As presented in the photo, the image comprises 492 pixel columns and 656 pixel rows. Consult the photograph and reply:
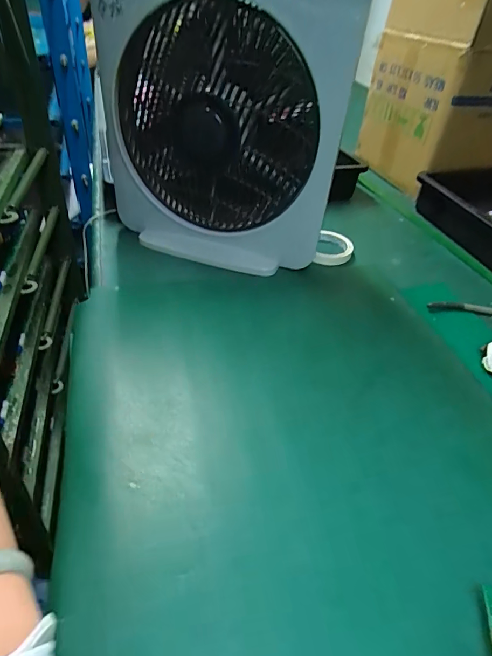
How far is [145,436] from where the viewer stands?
1.442ft

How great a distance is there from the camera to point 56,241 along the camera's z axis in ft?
2.919

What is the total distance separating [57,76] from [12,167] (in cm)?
27.4

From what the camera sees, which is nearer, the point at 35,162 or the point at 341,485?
the point at 341,485

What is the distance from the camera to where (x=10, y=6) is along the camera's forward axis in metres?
0.558

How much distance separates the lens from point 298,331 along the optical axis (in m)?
0.581

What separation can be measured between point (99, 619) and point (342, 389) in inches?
13.48

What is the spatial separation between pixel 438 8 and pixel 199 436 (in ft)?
3.641

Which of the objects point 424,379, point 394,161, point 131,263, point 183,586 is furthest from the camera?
point 394,161

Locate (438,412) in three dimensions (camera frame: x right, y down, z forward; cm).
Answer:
(22.4, 10.0, 50.5)

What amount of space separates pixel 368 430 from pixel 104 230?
570 millimetres

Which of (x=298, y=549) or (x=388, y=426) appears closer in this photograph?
(x=298, y=549)

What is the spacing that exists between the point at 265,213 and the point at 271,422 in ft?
1.143

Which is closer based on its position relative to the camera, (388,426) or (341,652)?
(341,652)

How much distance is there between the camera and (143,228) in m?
0.753

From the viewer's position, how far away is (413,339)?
1.984 feet

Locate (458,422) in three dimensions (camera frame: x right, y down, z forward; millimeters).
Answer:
(242, 109, 497)

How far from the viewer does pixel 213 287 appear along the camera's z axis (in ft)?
2.147

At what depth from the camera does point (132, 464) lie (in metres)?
0.412

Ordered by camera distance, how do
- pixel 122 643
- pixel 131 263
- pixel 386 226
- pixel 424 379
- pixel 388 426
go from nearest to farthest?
pixel 122 643, pixel 388 426, pixel 424 379, pixel 131 263, pixel 386 226

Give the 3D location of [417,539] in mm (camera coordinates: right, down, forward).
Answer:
(156, 195, 393)

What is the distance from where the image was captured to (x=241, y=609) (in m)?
0.332

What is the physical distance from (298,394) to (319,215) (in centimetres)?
30.1
